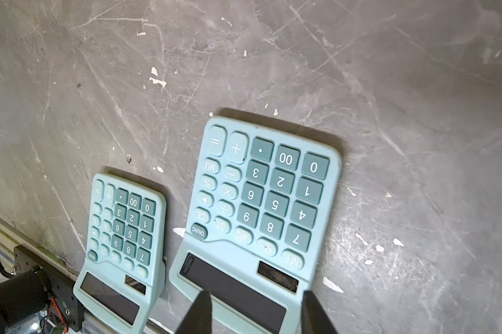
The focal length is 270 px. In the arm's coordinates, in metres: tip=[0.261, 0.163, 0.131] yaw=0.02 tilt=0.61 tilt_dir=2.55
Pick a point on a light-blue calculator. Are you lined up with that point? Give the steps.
Light-blue calculator: pixel (268, 174)
Where the gripper would land, going straight down: (332, 206)
Offset right in the image ~ -0.049 m
Offset up in the image ~ 0.017 m
Image right, in the arm's axes = (cos(yaw), sin(yaw)) = (cos(0.02), sin(0.02)) = (1.000, 0.020)
Image up, in the arm's axes = (-sin(yaw), cos(yaw)) = (-0.020, 1.000)
Move = offset right * image right + offset up * image up = -0.049 * (1.000, 0.020) + 0.017 * (-0.020, 1.000) = (-0.049, 0.016) m
New position = tip + move = (0.261, 0.163) + (-0.049, 0.016) = (0.212, 0.179) m
Length of the move = sqrt((-0.049)**2 + 0.016**2) = 0.052 m
Lined up (within 0.02 m)? 0.052 >= 0.02, so no
